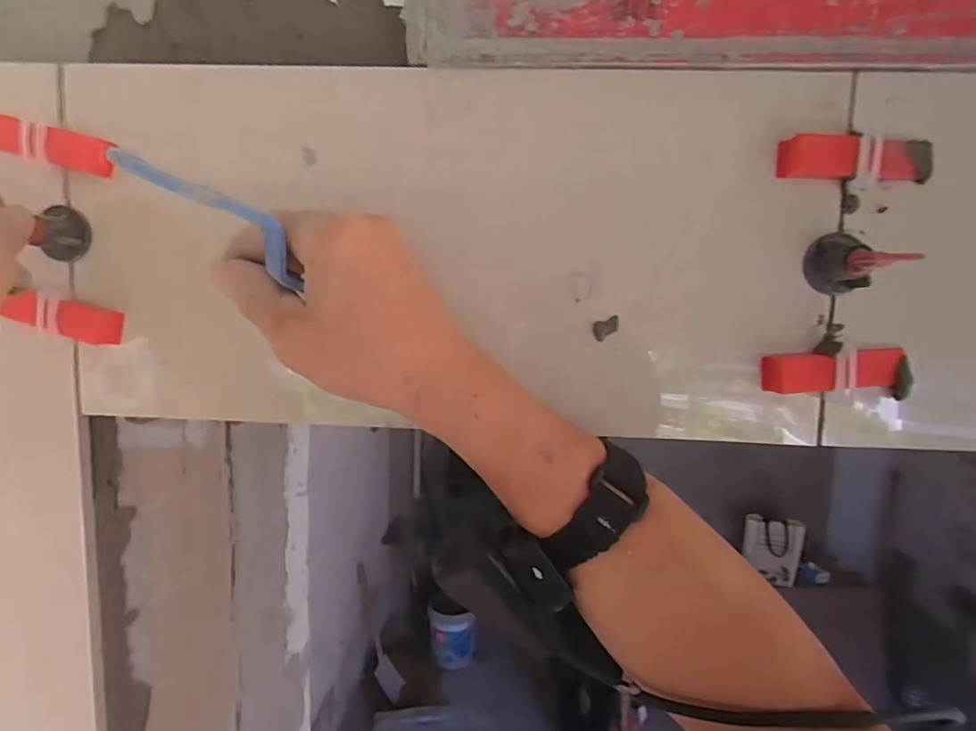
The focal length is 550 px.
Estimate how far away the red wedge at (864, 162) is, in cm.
29.3
